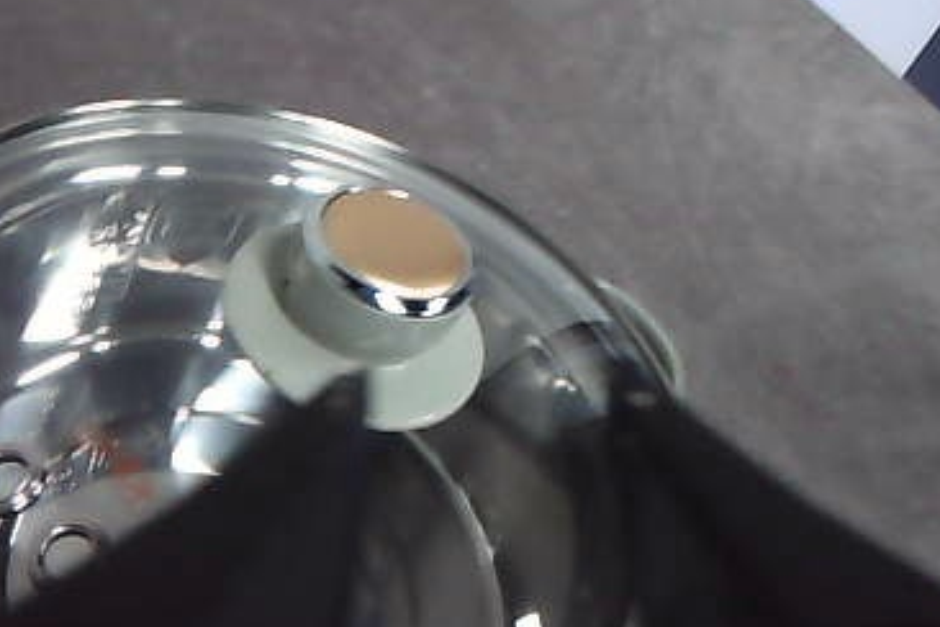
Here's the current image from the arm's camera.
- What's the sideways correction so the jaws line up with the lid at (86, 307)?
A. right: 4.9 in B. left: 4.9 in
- B.
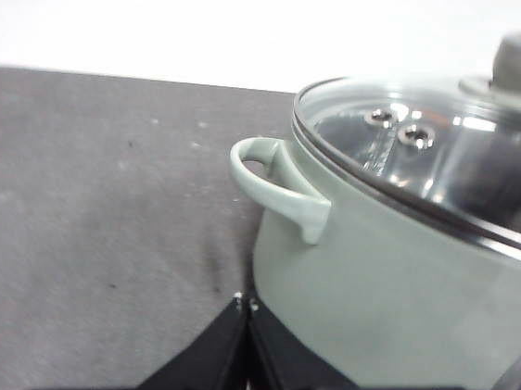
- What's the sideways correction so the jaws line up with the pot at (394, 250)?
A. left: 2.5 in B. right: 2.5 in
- B.
